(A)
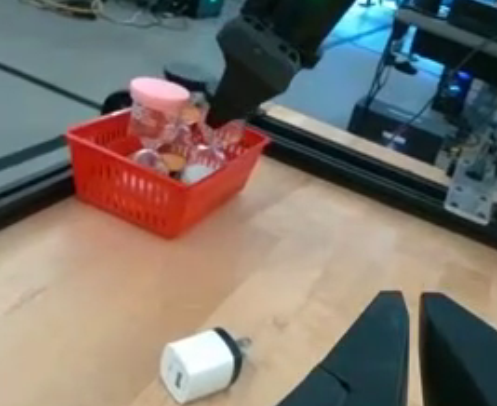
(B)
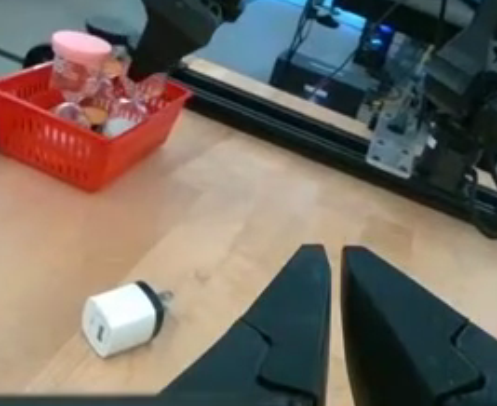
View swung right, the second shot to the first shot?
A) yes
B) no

B) no

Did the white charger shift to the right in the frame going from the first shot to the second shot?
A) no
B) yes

A) no

